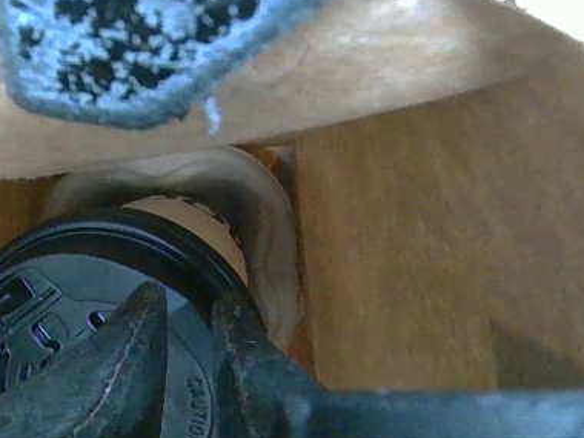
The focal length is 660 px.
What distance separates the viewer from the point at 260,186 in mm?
240

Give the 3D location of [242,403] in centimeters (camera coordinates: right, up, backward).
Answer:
(-0.6, -2.3, -8.3)

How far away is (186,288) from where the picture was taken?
159mm

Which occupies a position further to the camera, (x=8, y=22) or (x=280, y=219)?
(x=280, y=219)

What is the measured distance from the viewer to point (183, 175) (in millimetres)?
230

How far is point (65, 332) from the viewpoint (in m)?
0.162

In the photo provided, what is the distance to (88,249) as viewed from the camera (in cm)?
15.7

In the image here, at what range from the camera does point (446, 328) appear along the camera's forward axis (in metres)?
0.116

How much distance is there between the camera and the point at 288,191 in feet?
0.825

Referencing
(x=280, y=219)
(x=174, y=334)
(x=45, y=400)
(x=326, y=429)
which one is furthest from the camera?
(x=280, y=219)

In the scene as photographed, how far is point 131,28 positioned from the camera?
4.1cm

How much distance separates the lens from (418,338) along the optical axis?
131 millimetres

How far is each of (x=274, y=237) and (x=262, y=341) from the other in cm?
13.7

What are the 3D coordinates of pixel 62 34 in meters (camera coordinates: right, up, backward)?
(-0.015, 0.012, -0.042)

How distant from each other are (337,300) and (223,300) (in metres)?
0.070

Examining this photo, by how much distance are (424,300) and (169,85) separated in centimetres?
9.1

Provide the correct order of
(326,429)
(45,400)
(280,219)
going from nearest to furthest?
(326,429) < (45,400) < (280,219)

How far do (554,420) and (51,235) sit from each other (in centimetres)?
14.5

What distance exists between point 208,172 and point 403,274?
11.2cm

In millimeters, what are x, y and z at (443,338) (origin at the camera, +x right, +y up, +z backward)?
(26, -21, -119)

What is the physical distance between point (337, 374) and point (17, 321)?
0.314 ft

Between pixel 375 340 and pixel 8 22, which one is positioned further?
pixel 375 340

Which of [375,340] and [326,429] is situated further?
[375,340]
